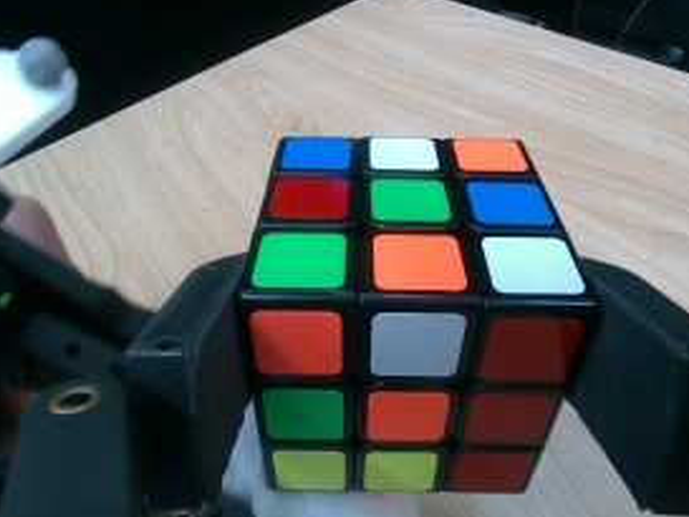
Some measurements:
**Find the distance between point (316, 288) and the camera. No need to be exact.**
3 inches

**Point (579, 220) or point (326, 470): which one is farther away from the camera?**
point (579, 220)

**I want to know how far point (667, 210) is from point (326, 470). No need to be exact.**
9 inches

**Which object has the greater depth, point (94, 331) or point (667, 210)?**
point (667, 210)

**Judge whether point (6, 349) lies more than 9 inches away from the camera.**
no

